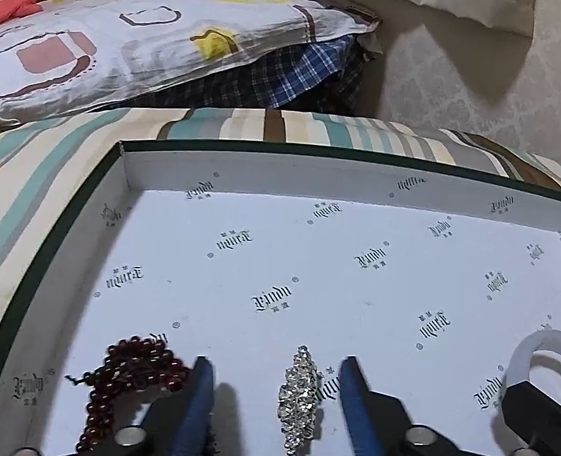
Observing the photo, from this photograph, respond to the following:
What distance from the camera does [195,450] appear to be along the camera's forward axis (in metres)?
0.082

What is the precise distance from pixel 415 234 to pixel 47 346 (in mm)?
199

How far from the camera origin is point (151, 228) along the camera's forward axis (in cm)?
19.2

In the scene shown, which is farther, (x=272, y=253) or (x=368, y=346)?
(x=272, y=253)

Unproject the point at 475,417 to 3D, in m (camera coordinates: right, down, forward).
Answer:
(0.083, 0.076, 0.121)

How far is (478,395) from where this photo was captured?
0.129m

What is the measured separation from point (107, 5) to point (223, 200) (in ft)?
2.943

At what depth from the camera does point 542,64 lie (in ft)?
1.895

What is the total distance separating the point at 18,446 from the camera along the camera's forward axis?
0.089m

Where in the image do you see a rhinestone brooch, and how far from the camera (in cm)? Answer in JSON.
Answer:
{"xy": [299, 407], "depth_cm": 11.9}

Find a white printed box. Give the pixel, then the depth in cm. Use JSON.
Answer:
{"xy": [337, 159], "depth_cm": 20.7}

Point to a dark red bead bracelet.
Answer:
(126, 375)

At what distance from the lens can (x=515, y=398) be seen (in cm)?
10.0

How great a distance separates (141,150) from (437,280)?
0.182m

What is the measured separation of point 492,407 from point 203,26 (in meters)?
0.689

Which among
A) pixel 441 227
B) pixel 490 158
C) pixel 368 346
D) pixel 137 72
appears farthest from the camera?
pixel 137 72

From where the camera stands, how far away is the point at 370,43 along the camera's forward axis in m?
0.822

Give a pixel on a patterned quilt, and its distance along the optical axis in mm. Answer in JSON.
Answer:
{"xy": [41, 55], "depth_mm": 453}

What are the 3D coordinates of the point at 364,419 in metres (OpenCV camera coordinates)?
(0.022, 0.048, 0.082)

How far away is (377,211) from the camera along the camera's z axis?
0.218 m

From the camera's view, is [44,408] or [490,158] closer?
[44,408]
